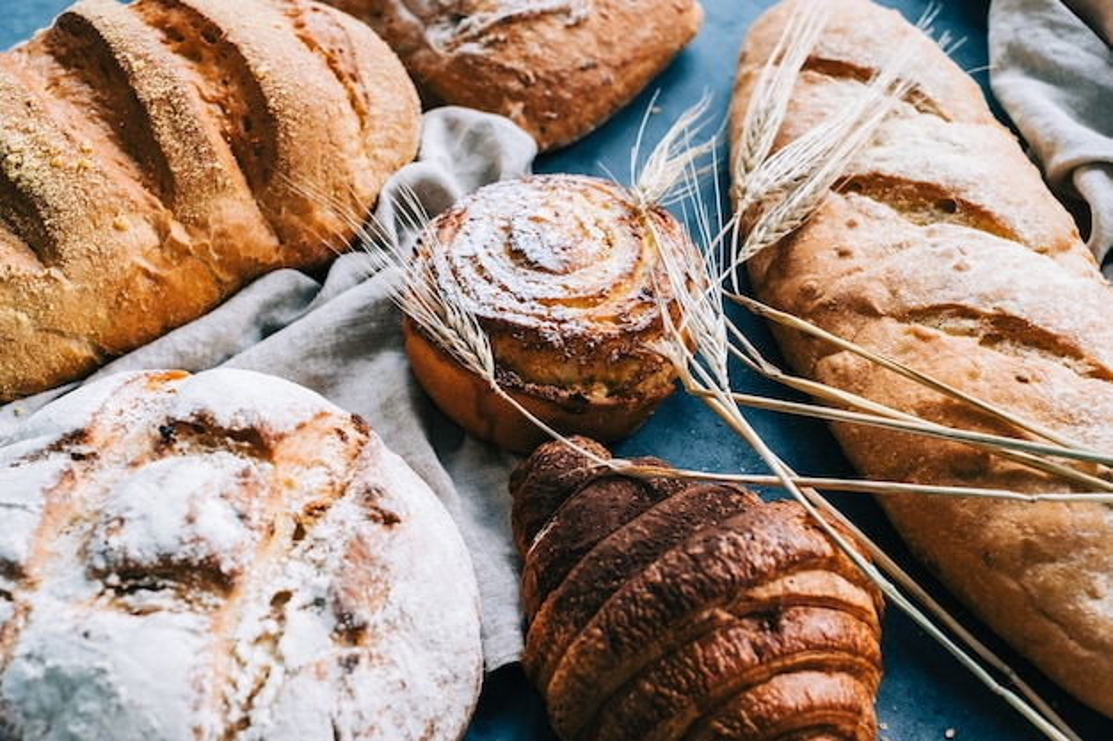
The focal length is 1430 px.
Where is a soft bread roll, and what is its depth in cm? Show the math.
Position in the image: (552, 306)
Edge pixels: (530, 448), (562, 175)
Span in the image = √((562 − 530)² + (448 − 175)²) = 275 px
Actual span ≈ 9.5 cm
Distance from the camera = focal length × actual span / span in the image = 1430 × 9.5 / 275 = 49.4 cm
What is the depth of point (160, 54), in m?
0.51
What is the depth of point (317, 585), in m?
0.41
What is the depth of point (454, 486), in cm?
49.9
